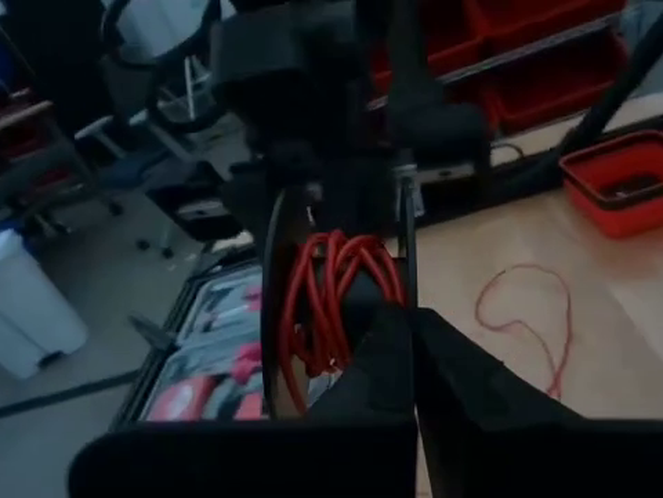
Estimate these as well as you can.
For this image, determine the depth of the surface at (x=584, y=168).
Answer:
Looks like 485mm.
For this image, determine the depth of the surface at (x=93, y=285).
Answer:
Looks like 2960mm.
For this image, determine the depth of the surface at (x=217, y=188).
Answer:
Looks like 254mm.
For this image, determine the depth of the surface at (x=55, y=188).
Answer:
Looks like 3577mm.
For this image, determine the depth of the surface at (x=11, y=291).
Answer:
Looks like 2121mm.
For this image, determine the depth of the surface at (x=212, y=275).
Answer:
Looks like 653mm.
